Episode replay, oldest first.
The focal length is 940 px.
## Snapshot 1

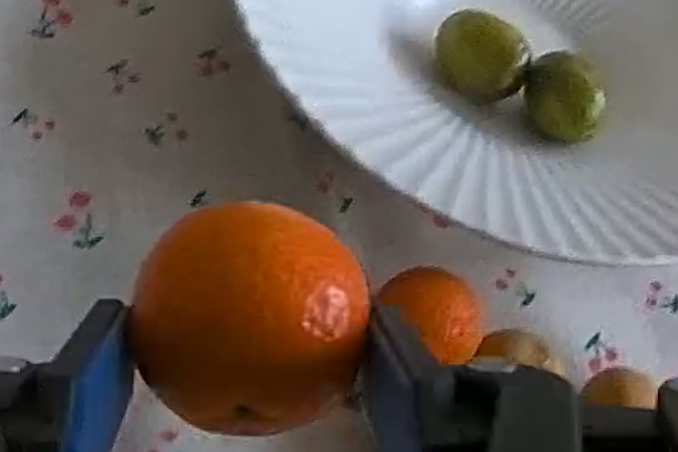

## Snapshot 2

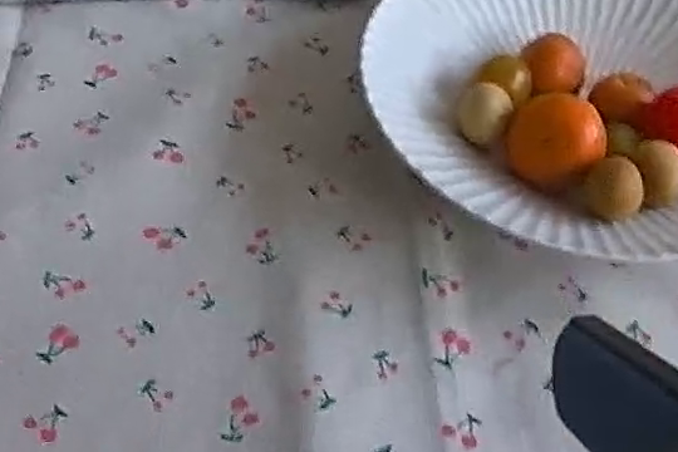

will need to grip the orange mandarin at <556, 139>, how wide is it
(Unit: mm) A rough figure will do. Approximately 44 mm
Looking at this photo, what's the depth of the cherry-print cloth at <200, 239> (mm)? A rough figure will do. Approximately 390 mm
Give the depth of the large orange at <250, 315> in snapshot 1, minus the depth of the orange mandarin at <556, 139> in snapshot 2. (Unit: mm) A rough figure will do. -243 mm
